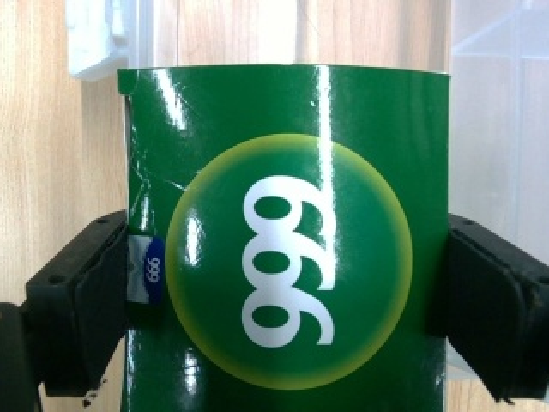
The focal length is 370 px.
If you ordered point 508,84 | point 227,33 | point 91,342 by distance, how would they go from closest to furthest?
1. point 91,342
2. point 227,33
3. point 508,84

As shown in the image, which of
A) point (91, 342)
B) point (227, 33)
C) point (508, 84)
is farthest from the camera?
point (508, 84)

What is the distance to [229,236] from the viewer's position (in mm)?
74

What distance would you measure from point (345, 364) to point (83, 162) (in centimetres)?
20.2

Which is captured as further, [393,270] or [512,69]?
[512,69]

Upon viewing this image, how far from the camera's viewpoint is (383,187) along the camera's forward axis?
0.077 meters

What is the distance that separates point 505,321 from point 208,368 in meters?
0.058

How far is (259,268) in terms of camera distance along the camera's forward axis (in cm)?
7.4

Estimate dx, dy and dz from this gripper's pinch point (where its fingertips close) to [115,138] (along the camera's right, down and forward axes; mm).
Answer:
(-98, -48, 111)

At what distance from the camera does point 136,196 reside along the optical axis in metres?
0.079

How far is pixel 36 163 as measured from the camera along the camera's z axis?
0.708 ft

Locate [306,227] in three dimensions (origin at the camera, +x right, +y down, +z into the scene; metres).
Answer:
(0.006, 0.004, 0.074)

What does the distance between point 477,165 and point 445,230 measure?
0.678 feet

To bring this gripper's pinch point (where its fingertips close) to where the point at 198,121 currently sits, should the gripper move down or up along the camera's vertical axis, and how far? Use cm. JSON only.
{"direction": "up", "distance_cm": 2.3}

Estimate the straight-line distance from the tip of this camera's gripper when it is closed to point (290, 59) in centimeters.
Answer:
16.1

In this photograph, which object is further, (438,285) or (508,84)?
(508,84)

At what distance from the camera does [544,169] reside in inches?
10.66

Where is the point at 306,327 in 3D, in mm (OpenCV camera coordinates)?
(6, 25, 77)

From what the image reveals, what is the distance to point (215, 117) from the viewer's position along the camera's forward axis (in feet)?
0.239

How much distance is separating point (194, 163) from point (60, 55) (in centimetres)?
19.9

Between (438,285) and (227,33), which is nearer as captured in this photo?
(438,285)

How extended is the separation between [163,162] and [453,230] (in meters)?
0.066

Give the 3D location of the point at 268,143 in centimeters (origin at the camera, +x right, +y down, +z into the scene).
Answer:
(-0.1, -1.2, 7.2)

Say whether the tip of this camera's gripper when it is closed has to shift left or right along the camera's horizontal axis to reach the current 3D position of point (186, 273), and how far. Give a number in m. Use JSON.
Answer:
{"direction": "left", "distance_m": 0.019}

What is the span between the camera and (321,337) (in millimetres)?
77

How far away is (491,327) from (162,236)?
0.068 m

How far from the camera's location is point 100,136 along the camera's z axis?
0.726 feet
